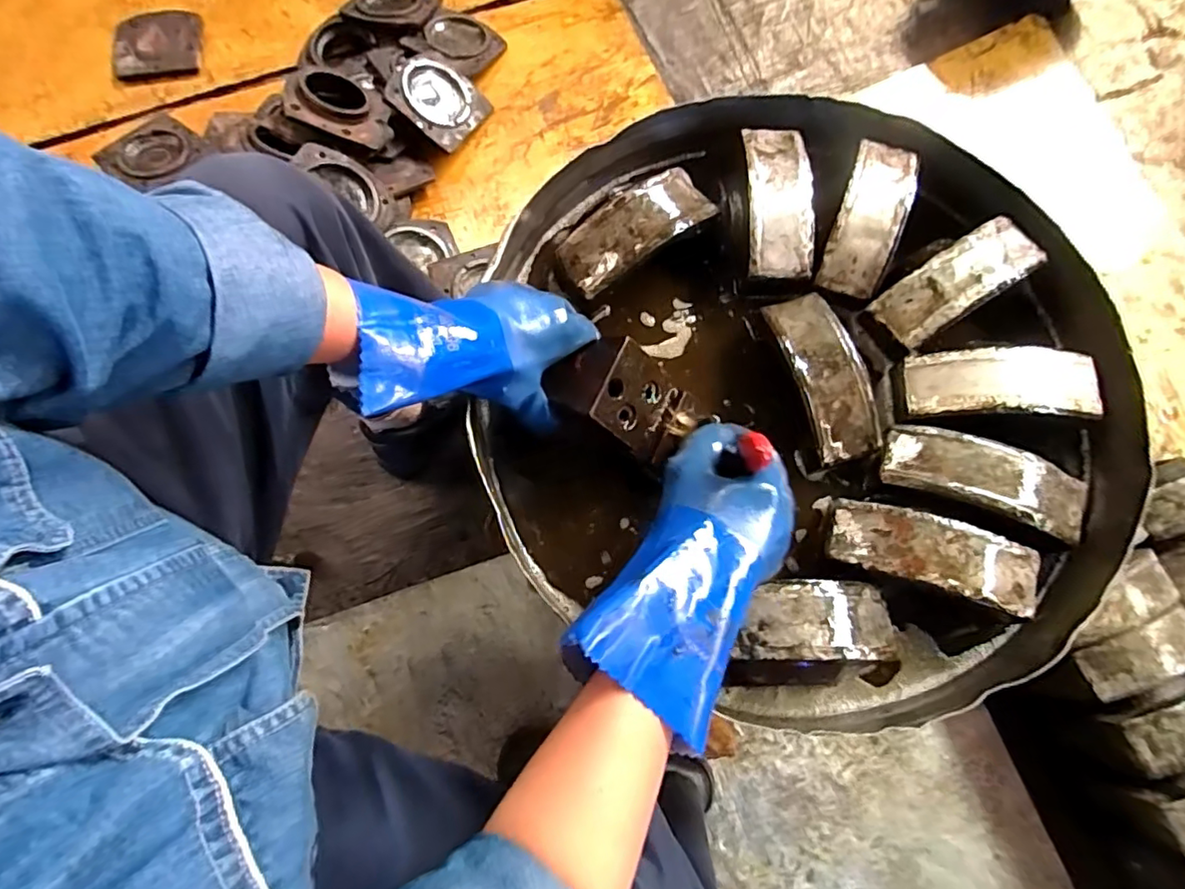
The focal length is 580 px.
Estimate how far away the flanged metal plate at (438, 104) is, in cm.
107.4
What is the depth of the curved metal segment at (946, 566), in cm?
48.2
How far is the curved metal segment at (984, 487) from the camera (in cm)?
49.8
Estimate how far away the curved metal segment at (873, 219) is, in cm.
56.8
